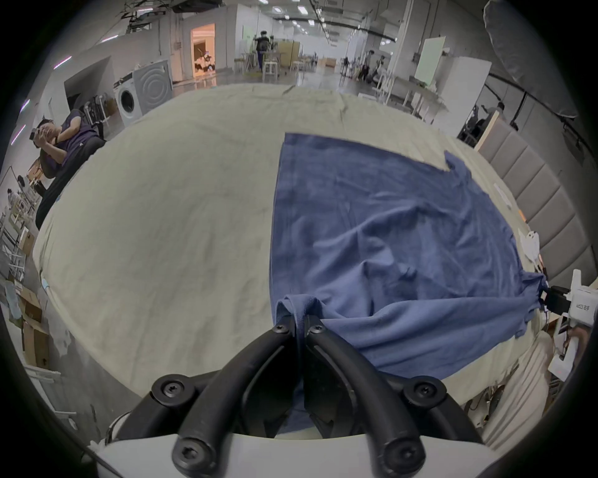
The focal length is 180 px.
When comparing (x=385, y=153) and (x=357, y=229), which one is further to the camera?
(x=385, y=153)

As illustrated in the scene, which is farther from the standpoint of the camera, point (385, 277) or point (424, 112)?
point (424, 112)

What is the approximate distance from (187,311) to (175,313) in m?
0.013

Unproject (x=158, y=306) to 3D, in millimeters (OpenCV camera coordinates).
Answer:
(-137, 65, 129)

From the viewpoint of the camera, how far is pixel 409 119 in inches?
23.86

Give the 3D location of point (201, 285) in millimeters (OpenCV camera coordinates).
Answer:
(-92, 43, 148)

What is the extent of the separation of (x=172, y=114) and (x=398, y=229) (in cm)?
74.3

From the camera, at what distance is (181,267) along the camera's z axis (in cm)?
15.4

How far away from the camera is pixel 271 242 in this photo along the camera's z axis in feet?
0.592

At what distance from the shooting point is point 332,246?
18.3 cm

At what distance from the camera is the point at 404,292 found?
0.158m

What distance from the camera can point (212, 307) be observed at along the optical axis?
0.457 ft

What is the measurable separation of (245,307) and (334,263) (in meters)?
0.094

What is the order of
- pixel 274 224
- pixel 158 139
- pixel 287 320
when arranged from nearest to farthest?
pixel 287 320 < pixel 274 224 < pixel 158 139

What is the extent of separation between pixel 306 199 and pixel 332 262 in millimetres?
90

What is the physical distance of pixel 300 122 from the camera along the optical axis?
0.357 m

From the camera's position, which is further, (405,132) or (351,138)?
(405,132)

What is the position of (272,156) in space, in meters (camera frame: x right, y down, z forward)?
(-0.043, -0.135, 0.265)

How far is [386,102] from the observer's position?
2.799 metres

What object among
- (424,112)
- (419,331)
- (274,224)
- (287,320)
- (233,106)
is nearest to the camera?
(287,320)

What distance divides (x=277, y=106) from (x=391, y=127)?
1.209ft

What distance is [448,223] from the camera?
23.3cm

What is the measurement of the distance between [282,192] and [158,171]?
0.756 ft
